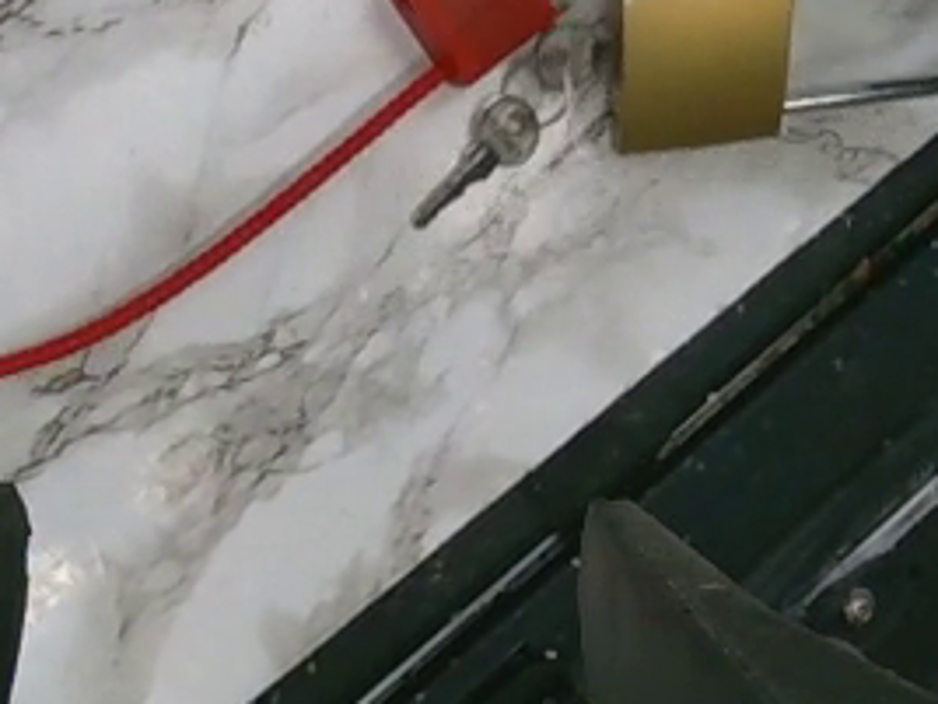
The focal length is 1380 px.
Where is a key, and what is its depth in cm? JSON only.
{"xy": [505, 127], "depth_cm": 37.4}
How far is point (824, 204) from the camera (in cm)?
40.5
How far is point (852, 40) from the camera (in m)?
0.402
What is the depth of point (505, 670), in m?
0.397
